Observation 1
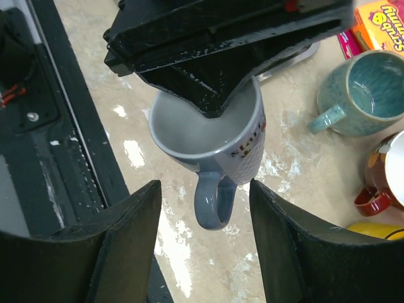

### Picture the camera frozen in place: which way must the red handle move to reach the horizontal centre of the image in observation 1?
left

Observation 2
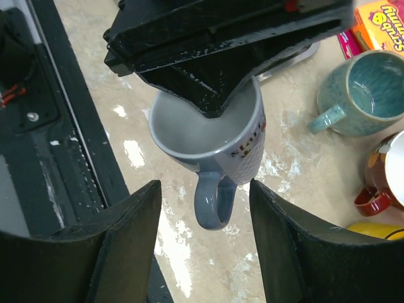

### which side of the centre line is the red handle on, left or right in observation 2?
right

